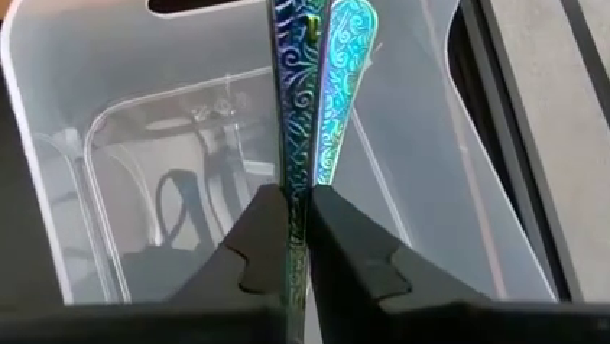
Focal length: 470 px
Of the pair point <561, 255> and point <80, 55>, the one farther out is point <561, 255>.
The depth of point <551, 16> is 1504 millimeters.
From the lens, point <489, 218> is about 177 millimeters away.
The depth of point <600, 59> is 1526 millimeters.
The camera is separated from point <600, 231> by 1356 millimeters.
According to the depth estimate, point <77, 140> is 171 millimeters from the camera.
